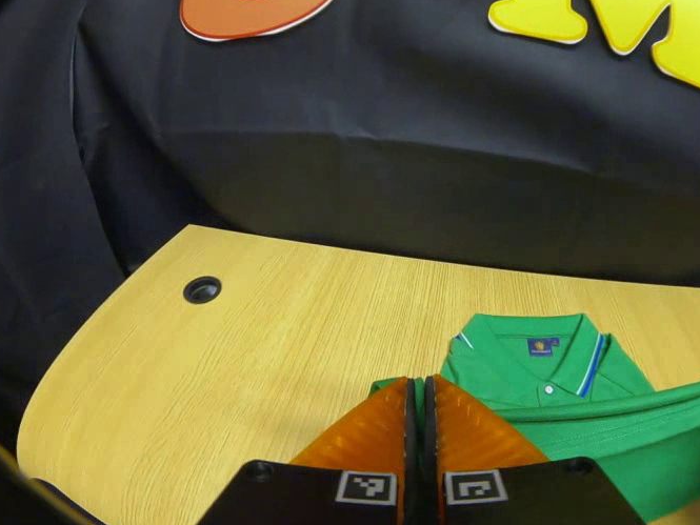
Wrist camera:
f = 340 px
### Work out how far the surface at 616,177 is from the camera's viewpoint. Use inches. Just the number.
11.4

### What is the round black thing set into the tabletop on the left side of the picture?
It looks like a cable hole grommet in the table.

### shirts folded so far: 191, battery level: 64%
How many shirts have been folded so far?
So far, 191 shirts have been folded.

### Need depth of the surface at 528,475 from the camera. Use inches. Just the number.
2.4

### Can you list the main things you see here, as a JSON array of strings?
["green polo shirt", "wooden table", "black cloth backdrop", "yellow cut-out shapes", "orange-red cut-out shape", "gripper with orange fingers"]

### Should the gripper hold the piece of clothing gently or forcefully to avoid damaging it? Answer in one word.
Gently

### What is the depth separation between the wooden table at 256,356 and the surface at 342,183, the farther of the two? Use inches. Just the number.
3.6

